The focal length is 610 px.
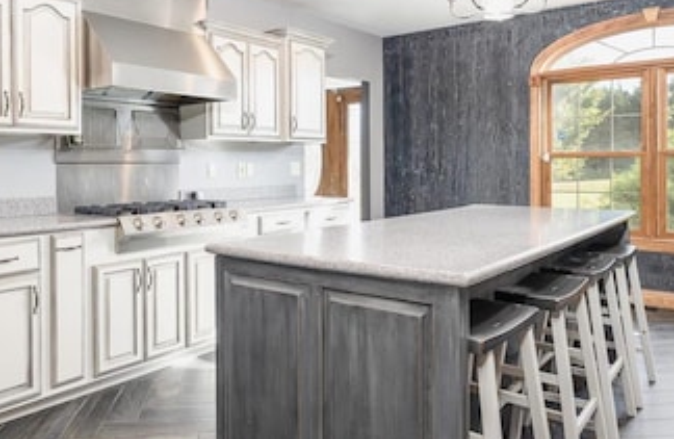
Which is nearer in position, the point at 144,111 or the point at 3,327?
the point at 3,327

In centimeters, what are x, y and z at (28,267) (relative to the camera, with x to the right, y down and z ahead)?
(-147, 22, 285)

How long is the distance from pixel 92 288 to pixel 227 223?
3.24 ft

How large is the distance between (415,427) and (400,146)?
4.90 m

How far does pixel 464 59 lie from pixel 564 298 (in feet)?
13.9

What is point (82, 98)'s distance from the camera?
136 inches

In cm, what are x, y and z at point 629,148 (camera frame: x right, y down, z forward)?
(246, -61, 518)

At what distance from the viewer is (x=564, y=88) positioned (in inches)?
215

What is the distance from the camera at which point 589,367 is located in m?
2.42

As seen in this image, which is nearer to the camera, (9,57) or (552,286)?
(552,286)

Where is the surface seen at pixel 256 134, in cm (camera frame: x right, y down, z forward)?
(-59, -64, 441)

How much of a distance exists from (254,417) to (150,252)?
1.66m

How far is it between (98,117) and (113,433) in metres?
1.89

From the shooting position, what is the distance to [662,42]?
4.93 meters

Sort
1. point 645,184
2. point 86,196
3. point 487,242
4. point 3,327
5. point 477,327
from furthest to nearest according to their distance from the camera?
point 645,184
point 86,196
point 3,327
point 487,242
point 477,327

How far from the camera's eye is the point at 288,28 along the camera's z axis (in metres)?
4.84

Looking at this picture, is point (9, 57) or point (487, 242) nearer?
point (487, 242)

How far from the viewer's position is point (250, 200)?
4921 mm

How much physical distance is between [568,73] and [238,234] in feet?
10.9

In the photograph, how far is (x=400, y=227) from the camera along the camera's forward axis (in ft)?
8.37

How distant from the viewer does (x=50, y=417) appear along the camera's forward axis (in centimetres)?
295

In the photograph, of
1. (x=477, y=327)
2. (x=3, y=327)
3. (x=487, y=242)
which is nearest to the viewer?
(x=477, y=327)

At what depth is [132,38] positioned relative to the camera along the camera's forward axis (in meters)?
3.42
